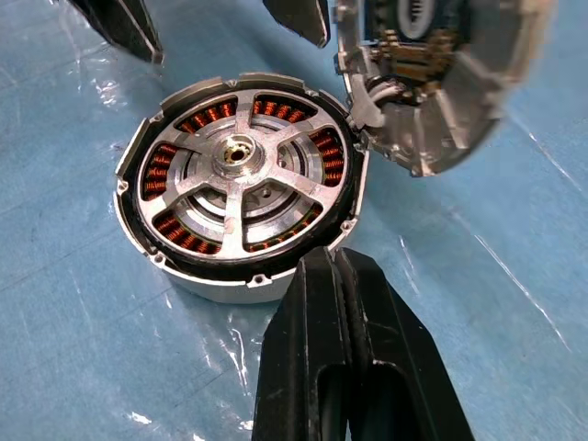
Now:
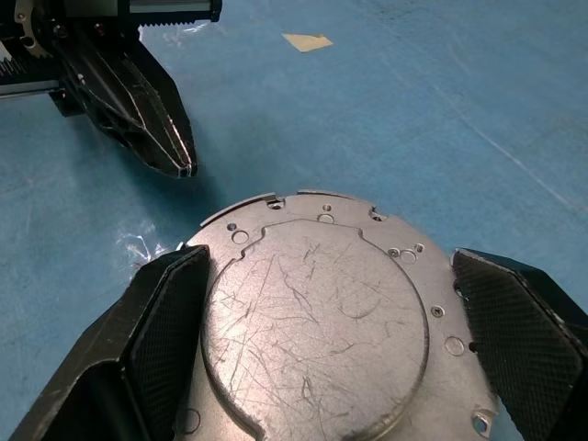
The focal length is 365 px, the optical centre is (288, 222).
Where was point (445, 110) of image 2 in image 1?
hidden
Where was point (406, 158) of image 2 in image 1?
hidden
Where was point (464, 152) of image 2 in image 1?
hidden
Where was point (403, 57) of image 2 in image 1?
out of view
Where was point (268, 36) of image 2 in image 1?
out of view
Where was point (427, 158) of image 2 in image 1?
hidden
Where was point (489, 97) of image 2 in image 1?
hidden
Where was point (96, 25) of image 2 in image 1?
out of view
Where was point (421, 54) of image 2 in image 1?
out of view
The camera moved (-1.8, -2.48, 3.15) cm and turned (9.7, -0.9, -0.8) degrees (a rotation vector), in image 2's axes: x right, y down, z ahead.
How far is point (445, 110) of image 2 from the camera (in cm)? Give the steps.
Match in image 1: hidden, so can't triangulate
Depth by eye ≈ 22.5 cm
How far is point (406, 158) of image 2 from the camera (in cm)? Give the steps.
Match in image 1: hidden, so can't triangulate
Depth by eye ≈ 19.8 cm
